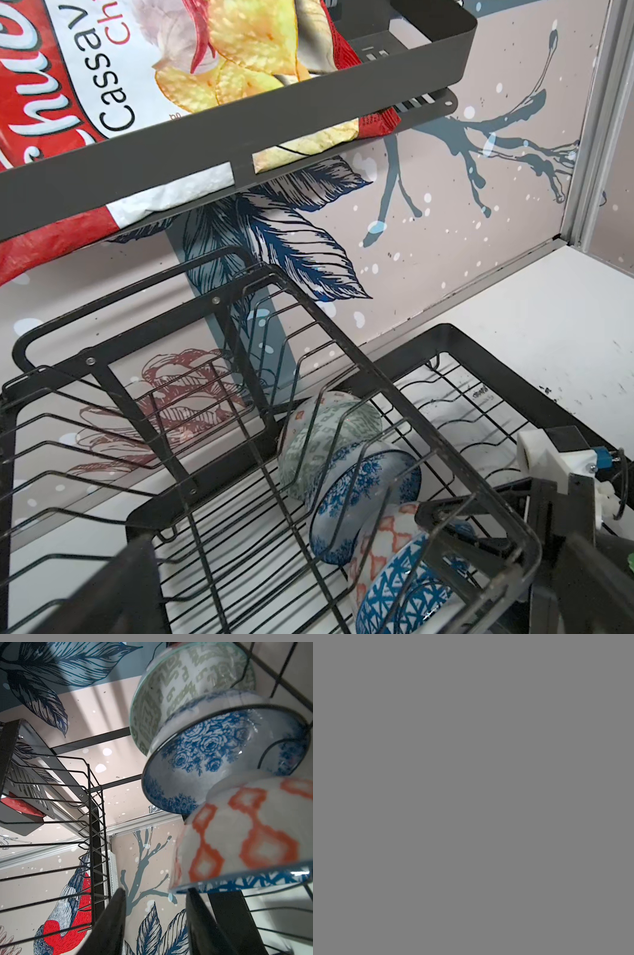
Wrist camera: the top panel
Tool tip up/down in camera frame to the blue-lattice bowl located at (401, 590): Down
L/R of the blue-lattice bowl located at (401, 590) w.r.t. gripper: Right
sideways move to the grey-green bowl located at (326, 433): Left: 21 mm
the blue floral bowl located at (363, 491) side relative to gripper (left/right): Right
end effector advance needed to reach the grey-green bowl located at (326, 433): 238 mm
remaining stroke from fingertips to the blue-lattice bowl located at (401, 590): 111 mm
